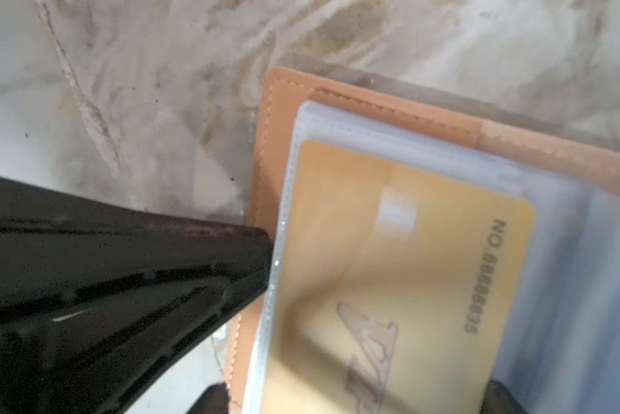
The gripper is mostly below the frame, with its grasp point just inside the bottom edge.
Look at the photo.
Query: What translation of the gripper, in its own frame, lands the fingertips on the partly sleeved credit card, in centimeters? Answer in a sentence.
Result: Measured from the fingertips in the gripper frame, the partly sleeved credit card lies 0.6 cm right, 1.9 cm up and 0.8 cm forward.
